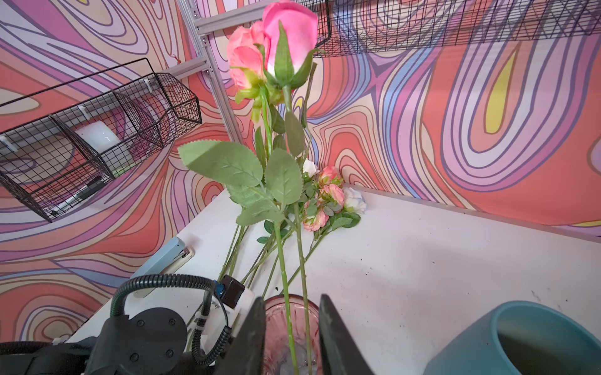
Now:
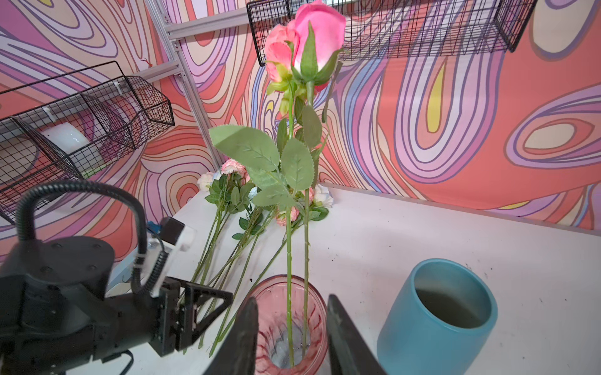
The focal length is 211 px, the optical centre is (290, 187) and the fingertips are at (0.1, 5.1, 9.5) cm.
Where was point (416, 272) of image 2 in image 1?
[499, 315]
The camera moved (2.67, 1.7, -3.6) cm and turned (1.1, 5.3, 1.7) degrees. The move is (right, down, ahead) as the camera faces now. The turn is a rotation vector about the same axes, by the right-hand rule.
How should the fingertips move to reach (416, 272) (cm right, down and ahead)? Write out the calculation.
In image 1: (499, 315)
Lens distortion: small
Without the rotation = (499, 315) rotated by (-1.1, -5.3, -1.7) degrees = (469, 304)
Parallax in x = 469 − 416 = 53 px
Pixels from centre = 469 − 290 = 179 px
Depth = (focal length × move right − pixels from centre × move ahead) ÷ parallax = (211 × 2.67 − 179 × (-3.6)) ÷ 53 = (563.37 − (-644.4)) ÷ 53 = 1207.77 ÷ 53 = 22.8 cm
Right of the camera ≈ 13.7 cm
Down from the camera ≈ 8.7 cm
Offset = (right, down, depth) − fingertips = (13.7, 8.7, 22.8) − (0.1, 5.1, 9.5) = (13.6, 3.6, 13.3) cm
Between the fingers? no
